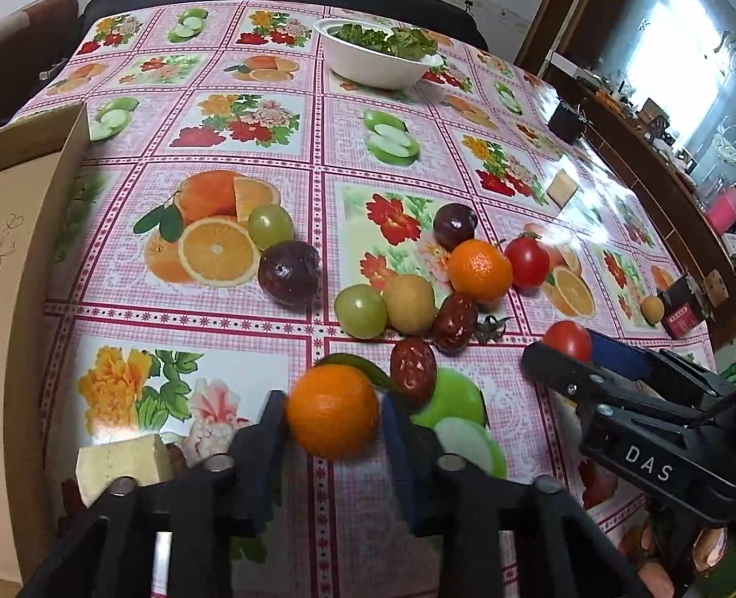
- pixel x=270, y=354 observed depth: 5.3 inches
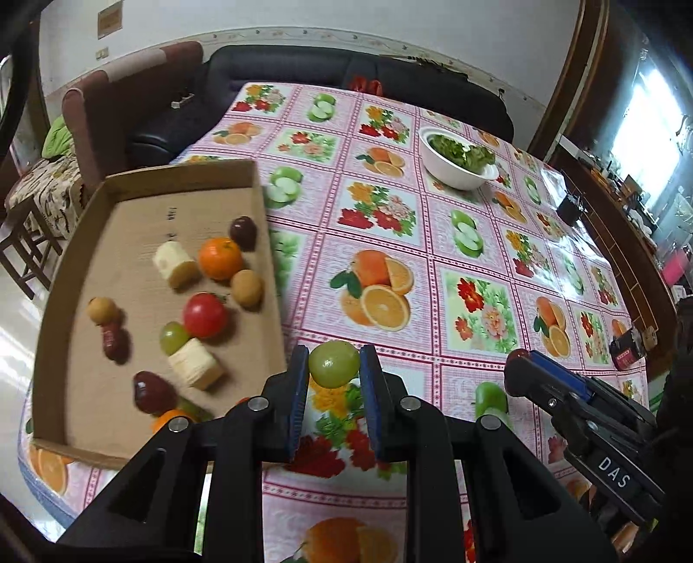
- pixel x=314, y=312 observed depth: 8.8 inches
